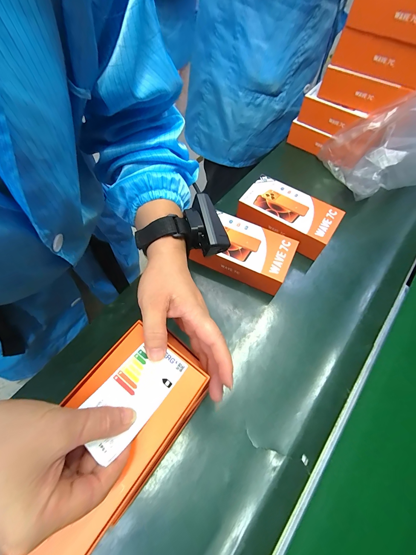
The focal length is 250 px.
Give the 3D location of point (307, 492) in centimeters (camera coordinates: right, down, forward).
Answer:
(12.9, 27.9, 32.4)

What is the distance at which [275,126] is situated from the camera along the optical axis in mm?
703

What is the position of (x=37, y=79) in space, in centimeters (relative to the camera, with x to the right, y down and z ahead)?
(-11.3, -13.1, 16.1)

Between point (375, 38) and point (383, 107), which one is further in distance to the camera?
point (383, 107)

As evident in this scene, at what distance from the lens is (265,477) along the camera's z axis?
12.80 inches

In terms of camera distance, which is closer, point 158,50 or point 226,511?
point 158,50

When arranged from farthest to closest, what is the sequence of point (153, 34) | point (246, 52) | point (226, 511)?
point (246, 52)
point (226, 511)
point (153, 34)

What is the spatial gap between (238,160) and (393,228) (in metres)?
0.46

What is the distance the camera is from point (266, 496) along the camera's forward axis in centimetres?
31.7

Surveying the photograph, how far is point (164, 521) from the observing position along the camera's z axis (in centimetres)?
30.0

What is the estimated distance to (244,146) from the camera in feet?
2.42

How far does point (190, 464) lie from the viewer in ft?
1.10

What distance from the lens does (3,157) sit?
156 millimetres

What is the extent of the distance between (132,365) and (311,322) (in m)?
0.32

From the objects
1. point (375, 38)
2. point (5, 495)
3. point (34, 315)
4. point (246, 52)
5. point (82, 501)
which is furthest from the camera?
point (246, 52)

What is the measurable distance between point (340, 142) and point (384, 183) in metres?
0.14

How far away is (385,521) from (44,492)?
571 millimetres

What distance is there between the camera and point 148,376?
0.22 meters

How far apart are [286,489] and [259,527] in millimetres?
53

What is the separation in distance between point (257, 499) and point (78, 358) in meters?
0.32

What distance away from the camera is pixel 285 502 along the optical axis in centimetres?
31.5

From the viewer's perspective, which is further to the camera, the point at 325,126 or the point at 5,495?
the point at 325,126

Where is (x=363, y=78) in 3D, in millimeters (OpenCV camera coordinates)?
(305, -392, 484)
